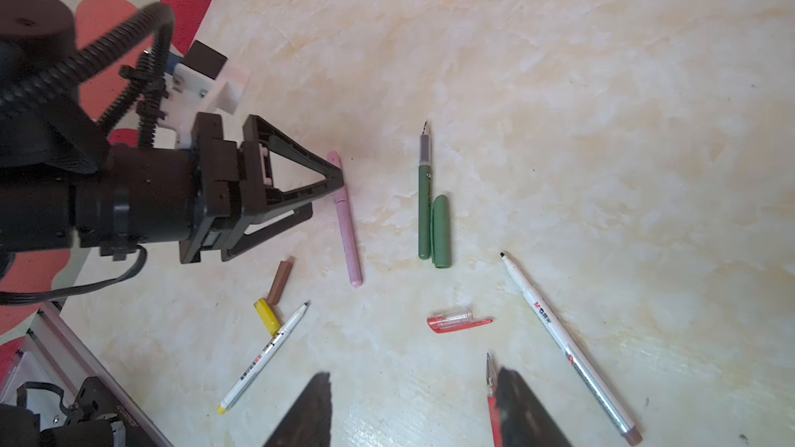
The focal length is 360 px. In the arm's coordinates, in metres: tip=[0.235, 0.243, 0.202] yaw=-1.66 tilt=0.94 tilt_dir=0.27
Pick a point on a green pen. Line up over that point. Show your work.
Green pen: pixel (424, 141)
Going straight down, the gripper lands at: (525, 359)
Offset right in the image ≈ -0.069 m
Offset up in the image ≈ 0.176 m
Image right, in the arm's axes = (cos(yaw), sin(yaw)) = (cos(-1.66), sin(-1.66)) = (-0.089, -0.996)
Image up, in the arm's axes = (-sin(yaw), cos(yaw)) = (0.996, -0.089)
Move = offset right · image right + offset up · image up = -0.069 · (-0.089, -0.996) + 0.176 · (0.996, -0.089) = (0.181, 0.053) m
Goal = tip + move = (0.235, 0.243) + (0.181, 0.053) = (0.416, 0.296) m
Distance to move = √(0.181² + 0.053²) = 0.189 m
Already lined up (within 0.02 m)? 0.189 ≥ 0.02, so no
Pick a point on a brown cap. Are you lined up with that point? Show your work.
Brown cap: pixel (286, 263)
Going straight down, the gripper lands at: (525, 359)
Offset right in the image ≈ -0.226 m
Offset up in the image ≈ 0.082 m
Image right, in the arm's axes = (cos(yaw), sin(yaw)) = (cos(-1.66), sin(-1.66)) = (-0.089, -0.996)
Image up, in the arm's axes = (-sin(yaw), cos(yaw)) = (0.996, -0.089)
Move = offset right · image right + offset up · image up = -0.226 · (-0.089, -0.996) + 0.082 · (0.996, -0.089) = (0.102, 0.218) m
Goal = tip + move = (0.235, 0.243) + (0.102, 0.218) = (0.337, 0.461) m
Distance to move = √(0.102² + 0.218²) = 0.241 m
Lined up (within 0.02 m)? 0.241 ≥ 0.02, so no
